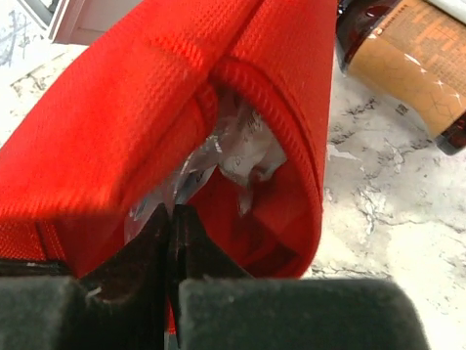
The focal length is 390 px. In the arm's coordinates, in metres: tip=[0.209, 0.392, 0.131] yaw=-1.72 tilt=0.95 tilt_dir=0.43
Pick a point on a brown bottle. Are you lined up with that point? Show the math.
Brown bottle: pixel (425, 50)
Spot straight below the gripper: (289, 174)
Offset right in the image ~ 0.074 m
Offset up in the image ~ 0.063 m
Image right, in the arm's axes = (cos(yaw), sin(yaw)) = (cos(-1.72), sin(-1.72)) = (-0.149, -0.989)
Image up, in the arm's axes = (-sin(yaw), cos(yaw)) = (0.989, -0.149)
Move = offset right * image right + offset up * image up = 0.074 * (-0.149, -0.989) + 0.063 * (0.989, -0.149) = (0.051, -0.083) m
Target = tip + move = (0.209, 0.392) + (0.051, -0.083) = (0.260, 0.309) m
Distance to move = sqrt(0.051**2 + (-0.083)**2) = 0.097 m
Lined up (within 0.02 m)? 0.097 >= 0.02, so no
